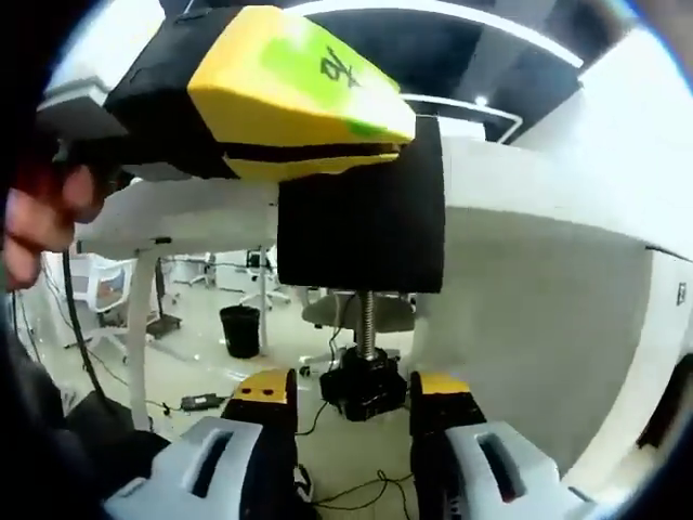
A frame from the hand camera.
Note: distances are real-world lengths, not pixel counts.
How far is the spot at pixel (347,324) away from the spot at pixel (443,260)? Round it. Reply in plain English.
The actual distance between the spot at pixel (347,324) and the spot at pixel (443,260) is close to 0.74m.
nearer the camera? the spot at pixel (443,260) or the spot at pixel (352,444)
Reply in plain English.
Of the spot at pixel (443,260) and the spot at pixel (352,444), the lower depth value goes to the spot at pixel (443,260).
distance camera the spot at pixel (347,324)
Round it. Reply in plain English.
Measured from the camera, the spot at pixel (347,324) is 0.77m away.
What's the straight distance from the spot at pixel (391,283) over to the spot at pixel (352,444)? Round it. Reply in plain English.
In the real scene, the spot at pixel (391,283) and the spot at pixel (352,444) are separated by 0.85m, point to point.
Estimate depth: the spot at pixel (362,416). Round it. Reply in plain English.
Looking through the camera, the spot at pixel (362,416) is about 0.08m away.
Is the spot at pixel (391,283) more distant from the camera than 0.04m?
yes
